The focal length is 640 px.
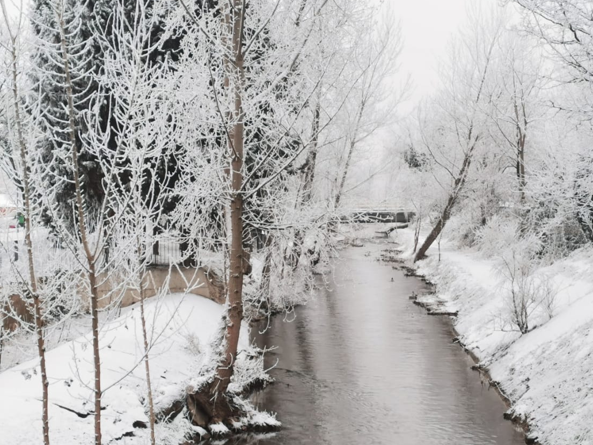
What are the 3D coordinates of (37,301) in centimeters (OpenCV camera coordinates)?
(-178, 55, 454)

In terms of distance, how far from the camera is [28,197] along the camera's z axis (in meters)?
4.47

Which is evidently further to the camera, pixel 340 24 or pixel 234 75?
pixel 340 24

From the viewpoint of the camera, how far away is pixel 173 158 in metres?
15.6

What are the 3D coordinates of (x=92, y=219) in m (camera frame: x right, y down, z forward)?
(-5.02, -0.07, 16.15)

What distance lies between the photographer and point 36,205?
5.42 metres

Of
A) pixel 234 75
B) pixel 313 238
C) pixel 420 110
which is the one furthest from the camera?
pixel 420 110

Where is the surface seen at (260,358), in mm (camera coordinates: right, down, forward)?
(-791, 3007, 14270)

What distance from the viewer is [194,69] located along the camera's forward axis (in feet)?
34.9

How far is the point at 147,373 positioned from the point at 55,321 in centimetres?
893

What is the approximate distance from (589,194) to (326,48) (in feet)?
21.3

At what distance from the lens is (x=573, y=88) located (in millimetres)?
22592

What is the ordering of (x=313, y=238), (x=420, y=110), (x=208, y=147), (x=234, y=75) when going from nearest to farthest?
1. (x=234, y=75)
2. (x=208, y=147)
3. (x=313, y=238)
4. (x=420, y=110)

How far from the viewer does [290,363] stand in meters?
15.4

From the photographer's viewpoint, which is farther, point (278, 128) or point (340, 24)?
point (340, 24)

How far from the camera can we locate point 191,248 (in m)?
13.5

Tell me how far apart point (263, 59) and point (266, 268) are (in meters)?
7.62

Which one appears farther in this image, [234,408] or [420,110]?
[420,110]

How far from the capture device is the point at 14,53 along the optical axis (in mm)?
4377

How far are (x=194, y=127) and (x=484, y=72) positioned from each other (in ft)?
66.6

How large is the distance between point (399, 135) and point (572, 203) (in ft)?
122

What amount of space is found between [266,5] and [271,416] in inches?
296

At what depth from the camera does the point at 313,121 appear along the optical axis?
14.9 metres
